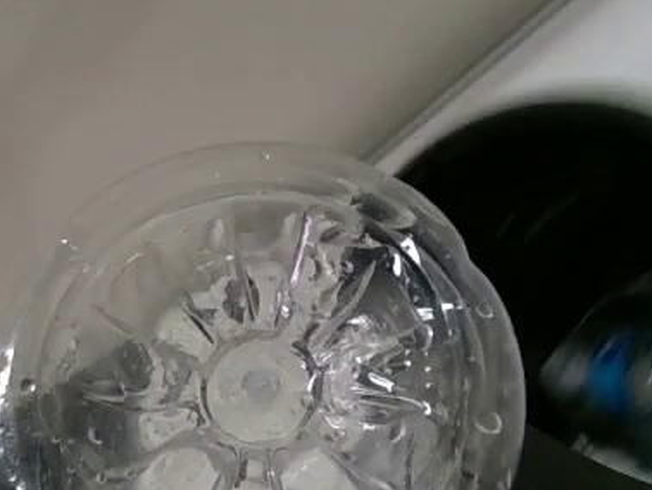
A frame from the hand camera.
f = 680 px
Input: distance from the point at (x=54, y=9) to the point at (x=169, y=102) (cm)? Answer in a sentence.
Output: The real-world distance between the point at (x=54, y=9) and the point at (x=169, y=102) is approximately 14.2 centimeters.
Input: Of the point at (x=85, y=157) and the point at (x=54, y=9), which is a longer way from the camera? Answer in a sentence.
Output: In terms of distance to the camera, between the point at (x=85, y=157) and the point at (x=54, y=9) the larger belongs to the point at (x=85, y=157).
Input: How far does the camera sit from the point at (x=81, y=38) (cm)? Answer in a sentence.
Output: Relative to the camera, the point at (x=81, y=38) sits at a depth of 58.2 centimeters.
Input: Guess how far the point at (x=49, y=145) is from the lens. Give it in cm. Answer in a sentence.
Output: In this image, the depth of the point at (x=49, y=145) is roughly 66.6 centimeters.
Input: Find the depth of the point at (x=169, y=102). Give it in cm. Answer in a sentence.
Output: The point at (x=169, y=102) is at a depth of 66.6 centimeters.
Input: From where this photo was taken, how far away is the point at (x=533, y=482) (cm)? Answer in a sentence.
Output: From where the picture was taken, the point at (x=533, y=482) is about 7.7 centimeters away.
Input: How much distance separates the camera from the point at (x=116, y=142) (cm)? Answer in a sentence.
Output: By my estimate, the point at (x=116, y=142) is 68.6 centimeters from the camera.
